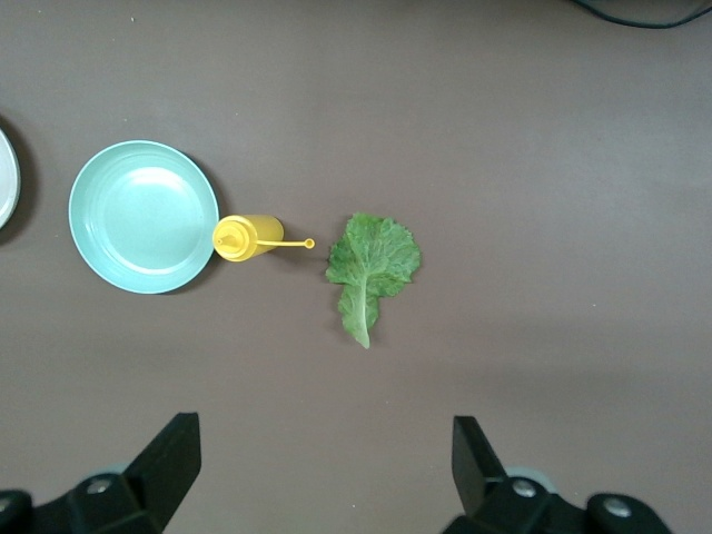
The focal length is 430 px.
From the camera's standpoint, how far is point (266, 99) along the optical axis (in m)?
0.559

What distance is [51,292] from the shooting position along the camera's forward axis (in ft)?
1.973

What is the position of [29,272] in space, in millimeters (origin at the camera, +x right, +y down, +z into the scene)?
(-463, 4, 598)

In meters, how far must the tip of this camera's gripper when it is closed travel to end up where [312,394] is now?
0.467

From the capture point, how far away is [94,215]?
57.3 centimetres

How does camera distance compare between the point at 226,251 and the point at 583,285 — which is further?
the point at 583,285

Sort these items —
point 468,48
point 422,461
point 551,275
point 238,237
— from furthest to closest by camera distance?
point 422,461
point 551,275
point 468,48
point 238,237

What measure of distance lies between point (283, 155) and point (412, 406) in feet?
1.280

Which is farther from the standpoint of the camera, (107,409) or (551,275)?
(107,409)

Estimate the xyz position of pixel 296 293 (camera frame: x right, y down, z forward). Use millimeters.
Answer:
(-86, 33, 593)

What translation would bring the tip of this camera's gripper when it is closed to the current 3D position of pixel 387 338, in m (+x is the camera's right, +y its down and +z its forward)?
(0.050, 0.037, 0.435)

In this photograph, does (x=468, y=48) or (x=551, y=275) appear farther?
(x=551, y=275)

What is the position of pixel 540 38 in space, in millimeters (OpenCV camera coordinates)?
(229, -292, 540)

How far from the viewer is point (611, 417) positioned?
0.606 meters

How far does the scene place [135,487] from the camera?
112mm

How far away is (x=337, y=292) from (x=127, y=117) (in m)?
0.364

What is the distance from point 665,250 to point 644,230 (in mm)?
40

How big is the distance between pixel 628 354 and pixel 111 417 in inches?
29.25

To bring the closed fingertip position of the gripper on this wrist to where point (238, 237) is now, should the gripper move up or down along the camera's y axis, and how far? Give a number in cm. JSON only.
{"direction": "up", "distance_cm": 9.1}

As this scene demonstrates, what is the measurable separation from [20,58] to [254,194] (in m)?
0.350

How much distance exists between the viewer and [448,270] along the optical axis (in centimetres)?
58.3

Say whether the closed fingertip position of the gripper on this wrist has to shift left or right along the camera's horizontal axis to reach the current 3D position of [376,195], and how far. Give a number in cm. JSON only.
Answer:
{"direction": "right", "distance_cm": 3.4}

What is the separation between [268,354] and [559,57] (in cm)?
54.9

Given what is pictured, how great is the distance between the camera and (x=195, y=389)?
61.6cm

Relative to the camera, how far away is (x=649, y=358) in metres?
0.593

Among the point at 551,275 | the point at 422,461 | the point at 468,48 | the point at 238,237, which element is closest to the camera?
the point at 238,237

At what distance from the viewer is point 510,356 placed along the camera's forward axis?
59.7cm
